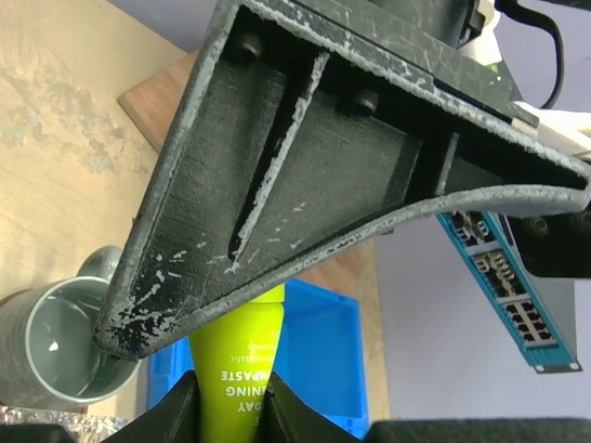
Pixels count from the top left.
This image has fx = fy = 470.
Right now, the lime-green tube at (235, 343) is 1.1 inches from the gripper tips.
